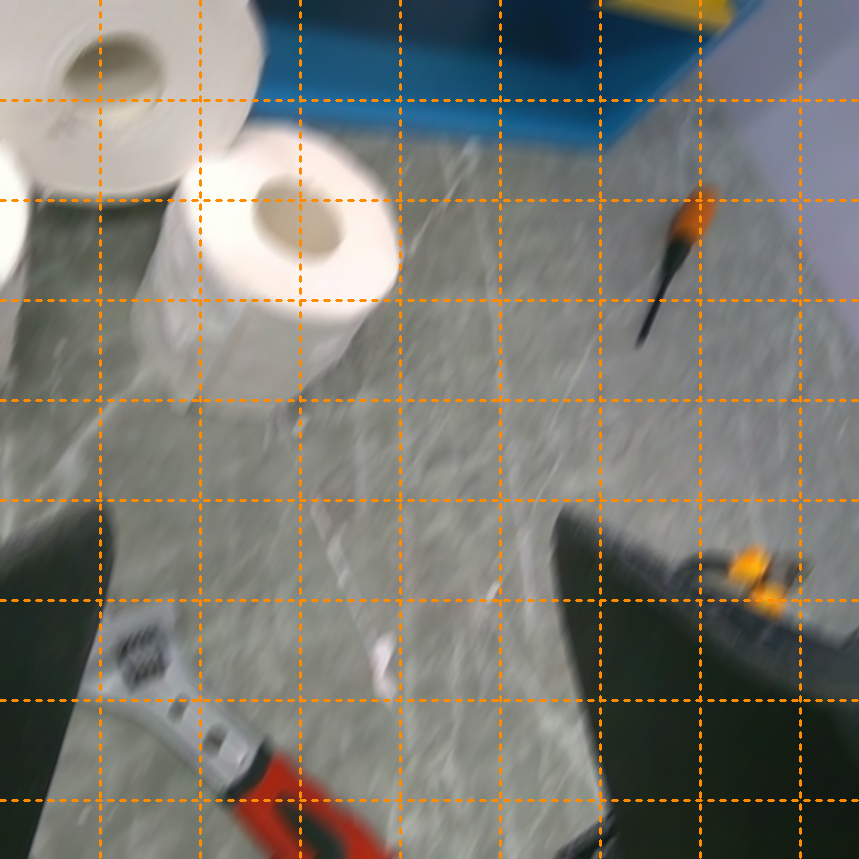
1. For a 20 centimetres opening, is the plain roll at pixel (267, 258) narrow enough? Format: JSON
{"value": true}
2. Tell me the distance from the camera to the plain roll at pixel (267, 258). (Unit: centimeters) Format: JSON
{"value_cm": 32.3}
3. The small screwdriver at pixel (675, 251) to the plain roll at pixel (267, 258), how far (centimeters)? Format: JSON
{"value_cm": 43.3}
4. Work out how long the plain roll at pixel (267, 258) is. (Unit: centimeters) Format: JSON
{"value_cm": 14.2}
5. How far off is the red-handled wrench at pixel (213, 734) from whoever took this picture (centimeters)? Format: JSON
{"value_cm": 33.5}
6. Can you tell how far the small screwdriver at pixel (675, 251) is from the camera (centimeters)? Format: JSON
{"value_cm": 62.9}
